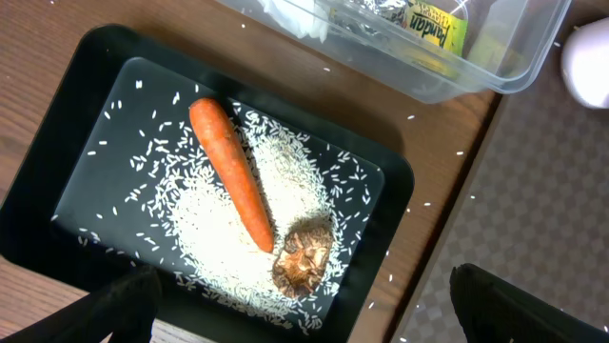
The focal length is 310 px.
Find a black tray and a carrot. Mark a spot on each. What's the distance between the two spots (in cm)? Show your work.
Black tray: pixel (39, 246), depth: about 24.2 cm
Carrot: pixel (210, 122), depth: about 23.8 cm
Offset in the image plane: about 16.8 cm
Depth offset = 24.2 - 23.8 = 0.4 cm
Straight-line distance = sqrt(offset in the image plane^2 + depth offset^2) = sqrt(16.8^2 + 0.4^2) = 16.8 cm
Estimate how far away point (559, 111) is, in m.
0.296
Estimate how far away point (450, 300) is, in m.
0.285
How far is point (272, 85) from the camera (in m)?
0.273
